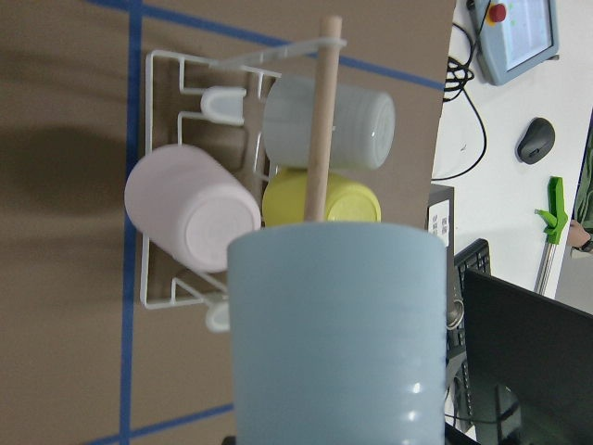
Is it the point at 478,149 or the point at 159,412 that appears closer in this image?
the point at 159,412

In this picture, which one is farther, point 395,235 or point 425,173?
point 425,173

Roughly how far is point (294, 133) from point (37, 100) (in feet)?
0.65

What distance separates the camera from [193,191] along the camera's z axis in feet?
0.79

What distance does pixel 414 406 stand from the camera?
0.10m

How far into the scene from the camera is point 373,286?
0.10m

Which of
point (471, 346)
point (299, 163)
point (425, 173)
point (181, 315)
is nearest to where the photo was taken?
point (299, 163)

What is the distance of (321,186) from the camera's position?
0.27 meters

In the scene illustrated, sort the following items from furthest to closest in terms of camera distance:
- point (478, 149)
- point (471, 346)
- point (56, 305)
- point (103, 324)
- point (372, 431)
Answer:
point (478, 149)
point (471, 346)
point (103, 324)
point (56, 305)
point (372, 431)

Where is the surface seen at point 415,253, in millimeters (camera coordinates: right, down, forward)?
(28, 8, 101)

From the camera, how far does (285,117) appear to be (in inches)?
12.14

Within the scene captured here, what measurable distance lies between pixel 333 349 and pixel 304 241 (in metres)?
0.02

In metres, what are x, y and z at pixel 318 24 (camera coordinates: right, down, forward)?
(0.022, -0.206, 0.448)

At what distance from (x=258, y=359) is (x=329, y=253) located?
3.2cm

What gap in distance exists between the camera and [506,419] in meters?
0.66

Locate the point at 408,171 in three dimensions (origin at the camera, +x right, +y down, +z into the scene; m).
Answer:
(0.146, -0.066, 0.566)

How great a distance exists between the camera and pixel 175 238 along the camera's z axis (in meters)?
0.24

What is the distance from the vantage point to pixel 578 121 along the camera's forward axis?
1010 millimetres

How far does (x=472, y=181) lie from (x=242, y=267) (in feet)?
2.60

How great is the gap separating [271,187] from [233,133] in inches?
3.65

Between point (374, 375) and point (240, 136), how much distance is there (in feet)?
1.16

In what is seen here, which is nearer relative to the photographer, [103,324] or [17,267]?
[17,267]

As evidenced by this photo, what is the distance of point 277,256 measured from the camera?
9.9cm
